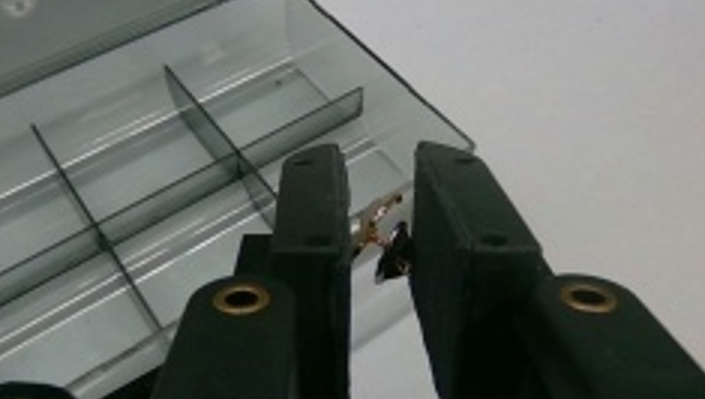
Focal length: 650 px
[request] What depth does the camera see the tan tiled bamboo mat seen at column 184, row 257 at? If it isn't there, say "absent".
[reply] absent
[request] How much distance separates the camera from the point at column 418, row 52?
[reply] 32.7 cm
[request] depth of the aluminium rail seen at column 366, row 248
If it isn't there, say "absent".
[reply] absent
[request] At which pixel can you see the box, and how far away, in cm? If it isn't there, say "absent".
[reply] column 103, row 214, 25.7 cm
